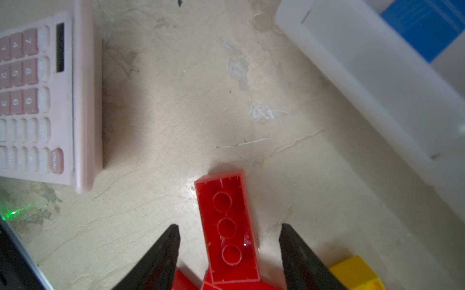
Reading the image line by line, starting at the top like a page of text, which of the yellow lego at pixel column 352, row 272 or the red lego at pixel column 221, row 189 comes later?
the yellow lego
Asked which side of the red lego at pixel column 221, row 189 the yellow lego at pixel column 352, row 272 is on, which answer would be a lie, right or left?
left
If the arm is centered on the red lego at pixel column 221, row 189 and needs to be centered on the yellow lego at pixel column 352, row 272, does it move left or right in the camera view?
right
